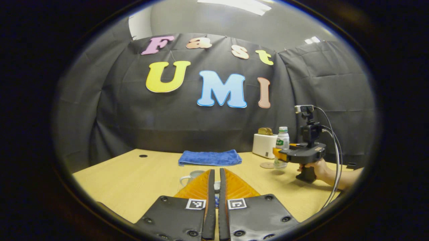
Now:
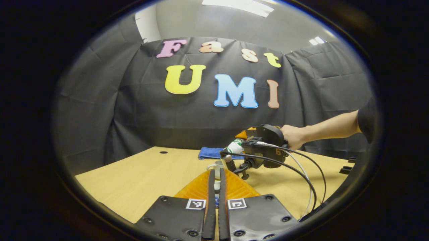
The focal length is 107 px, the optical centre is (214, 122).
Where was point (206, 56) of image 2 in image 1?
[192, 52]
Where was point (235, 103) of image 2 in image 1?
[221, 103]
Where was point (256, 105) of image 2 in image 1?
[244, 105]
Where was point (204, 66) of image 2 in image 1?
[189, 62]
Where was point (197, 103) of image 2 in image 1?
[179, 102]
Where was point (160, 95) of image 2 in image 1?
[140, 94]
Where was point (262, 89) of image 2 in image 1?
[252, 88]
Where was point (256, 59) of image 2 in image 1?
[247, 56]
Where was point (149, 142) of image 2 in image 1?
[131, 144]
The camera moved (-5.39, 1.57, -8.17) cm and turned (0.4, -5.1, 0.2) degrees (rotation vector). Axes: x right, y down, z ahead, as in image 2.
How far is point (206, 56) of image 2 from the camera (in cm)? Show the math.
Match in image 1: (192, 52)
Lens distortion: too large to triangulate
Estimated depth ~ 88.1 cm
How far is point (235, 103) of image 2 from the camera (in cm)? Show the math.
Match in image 1: (221, 103)
Lens distortion: small
With the camera's turn undone = (221, 103) rotated by (-0.4, 5.1, -0.2) degrees = (231, 104)
Parallax in x = 231 - 235 = -4 px, too small to triangulate
Estimated depth ~ 85.6 cm
